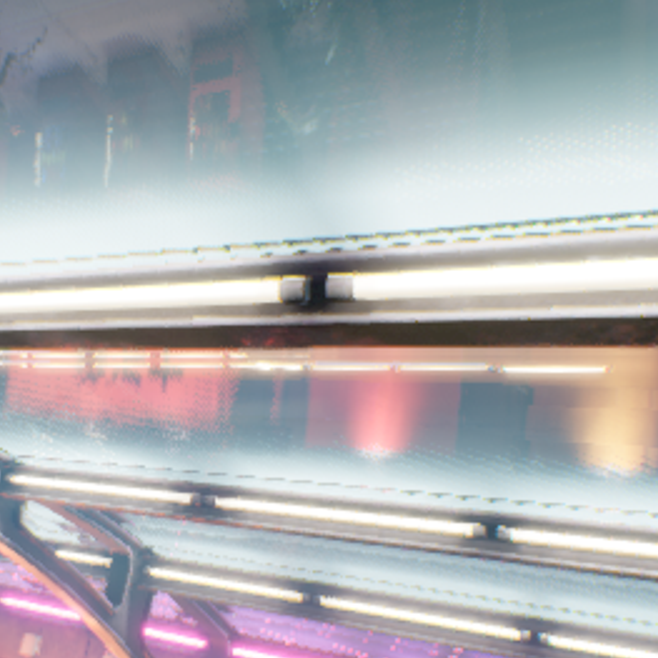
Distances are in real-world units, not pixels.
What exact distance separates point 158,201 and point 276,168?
268 cm

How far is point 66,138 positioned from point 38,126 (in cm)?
78

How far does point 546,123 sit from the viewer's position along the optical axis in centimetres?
1493

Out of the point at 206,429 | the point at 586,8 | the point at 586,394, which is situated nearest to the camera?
the point at 586,8

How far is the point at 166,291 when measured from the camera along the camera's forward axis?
300cm

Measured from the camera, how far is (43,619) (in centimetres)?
1314

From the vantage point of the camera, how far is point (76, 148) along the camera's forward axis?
56.8ft

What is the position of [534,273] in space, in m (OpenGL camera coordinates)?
(0.56, 0.14, -2.55)

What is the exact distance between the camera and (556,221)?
48.3 ft

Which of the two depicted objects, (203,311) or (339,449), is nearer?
(203,311)

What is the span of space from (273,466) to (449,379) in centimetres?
1797

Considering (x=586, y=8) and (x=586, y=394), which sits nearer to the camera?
(x=586, y=8)

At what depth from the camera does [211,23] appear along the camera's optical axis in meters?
13.7

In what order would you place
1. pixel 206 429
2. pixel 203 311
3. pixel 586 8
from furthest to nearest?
pixel 206 429 → pixel 586 8 → pixel 203 311

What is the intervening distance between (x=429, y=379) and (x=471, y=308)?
62.5 ft

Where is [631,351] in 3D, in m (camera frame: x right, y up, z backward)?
(6.08, -0.65, -18.57)

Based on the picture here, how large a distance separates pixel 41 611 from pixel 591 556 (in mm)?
10963

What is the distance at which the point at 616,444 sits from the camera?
110 feet

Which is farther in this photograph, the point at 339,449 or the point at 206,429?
the point at 206,429

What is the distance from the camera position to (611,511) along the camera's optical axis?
3239 cm

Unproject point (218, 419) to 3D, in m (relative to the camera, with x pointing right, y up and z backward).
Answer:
(-5.67, -4.61, -39.80)

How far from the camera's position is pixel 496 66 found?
13.7m

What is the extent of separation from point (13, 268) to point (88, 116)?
482 centimetres
